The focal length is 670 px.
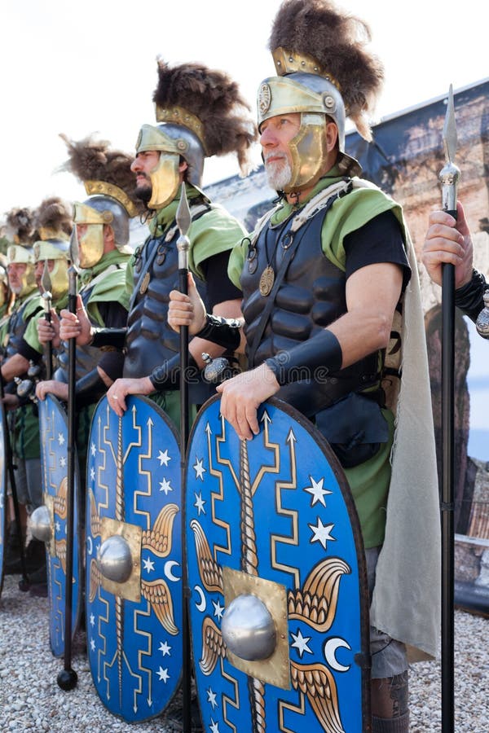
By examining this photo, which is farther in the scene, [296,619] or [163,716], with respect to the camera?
[163,716]

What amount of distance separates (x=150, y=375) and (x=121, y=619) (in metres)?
0.98

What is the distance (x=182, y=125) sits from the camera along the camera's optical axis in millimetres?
3221

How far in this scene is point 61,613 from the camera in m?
3.28

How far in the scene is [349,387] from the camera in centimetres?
191

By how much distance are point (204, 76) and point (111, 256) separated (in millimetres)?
1249

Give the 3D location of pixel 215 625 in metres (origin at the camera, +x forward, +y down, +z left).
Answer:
(2.09, 0.81, 0.09)

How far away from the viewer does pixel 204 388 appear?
277cm

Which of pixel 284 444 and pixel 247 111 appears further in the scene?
pixel 247 111

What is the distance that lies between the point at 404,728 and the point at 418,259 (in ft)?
11.1

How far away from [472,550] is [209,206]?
246 cm

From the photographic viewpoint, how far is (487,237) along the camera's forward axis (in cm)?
376

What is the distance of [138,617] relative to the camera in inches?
102

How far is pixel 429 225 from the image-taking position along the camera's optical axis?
1.66 metres

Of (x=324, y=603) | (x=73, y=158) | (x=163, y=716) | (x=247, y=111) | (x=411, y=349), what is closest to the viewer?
(x=324, y=603)

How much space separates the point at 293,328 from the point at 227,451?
0.41 metres

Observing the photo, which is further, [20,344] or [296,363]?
[20,344]

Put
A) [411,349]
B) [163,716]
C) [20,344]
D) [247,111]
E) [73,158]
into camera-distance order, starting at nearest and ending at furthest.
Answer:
[411,349], [163,716], [247,111], [73,158], [20,344]

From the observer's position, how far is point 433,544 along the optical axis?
6.18ft

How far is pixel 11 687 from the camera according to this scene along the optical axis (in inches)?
122

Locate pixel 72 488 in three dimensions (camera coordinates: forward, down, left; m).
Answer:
(3.03, 0.55, 0.78)

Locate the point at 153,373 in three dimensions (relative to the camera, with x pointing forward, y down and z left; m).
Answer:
(2.68, 0.03, 0.36)

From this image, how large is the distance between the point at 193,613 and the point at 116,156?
2.87m
